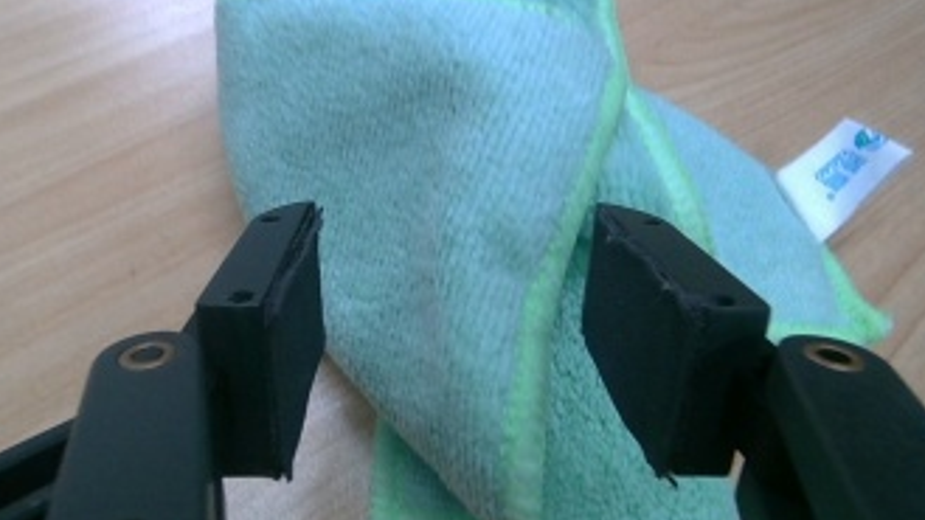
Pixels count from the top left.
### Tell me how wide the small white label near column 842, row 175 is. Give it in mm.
The small white label near column 842, row 175: about 20 mm.

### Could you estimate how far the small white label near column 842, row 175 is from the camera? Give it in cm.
Roughly 16.7 cm.

